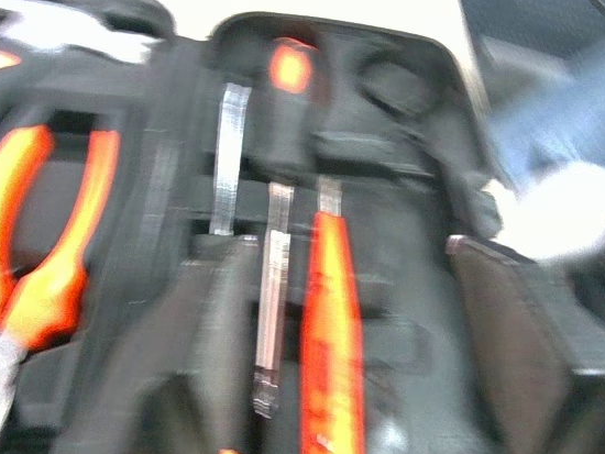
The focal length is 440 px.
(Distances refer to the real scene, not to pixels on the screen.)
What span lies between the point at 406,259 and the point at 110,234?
12.0 cm

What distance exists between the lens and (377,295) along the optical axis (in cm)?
16.8

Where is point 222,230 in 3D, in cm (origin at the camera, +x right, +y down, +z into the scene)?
(-3.1, 0.1, 17.1)

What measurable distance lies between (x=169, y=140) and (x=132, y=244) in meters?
0.050

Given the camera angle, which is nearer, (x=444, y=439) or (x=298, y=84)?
(x=444, y=439)

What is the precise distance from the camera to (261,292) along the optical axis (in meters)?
0.161

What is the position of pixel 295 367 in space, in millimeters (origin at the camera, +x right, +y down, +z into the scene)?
(-3, 50, 153)

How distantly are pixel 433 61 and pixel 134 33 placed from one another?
157mm

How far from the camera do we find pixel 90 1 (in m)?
0.219

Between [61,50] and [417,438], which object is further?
[61,50]

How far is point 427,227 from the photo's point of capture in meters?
0.200

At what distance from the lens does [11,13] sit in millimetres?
210

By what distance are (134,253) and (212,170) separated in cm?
5.3

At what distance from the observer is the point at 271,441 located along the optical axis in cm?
14.0

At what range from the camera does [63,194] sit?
0.172 meters

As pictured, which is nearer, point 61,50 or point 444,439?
point 444,439

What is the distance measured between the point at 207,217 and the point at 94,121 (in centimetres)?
6.8

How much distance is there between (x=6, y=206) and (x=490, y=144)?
207mm

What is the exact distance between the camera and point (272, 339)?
15.4 cm

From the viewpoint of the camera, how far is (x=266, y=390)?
5.75 inches

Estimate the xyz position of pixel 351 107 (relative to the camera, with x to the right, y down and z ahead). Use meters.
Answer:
(0.024, -0.059, 0.212)
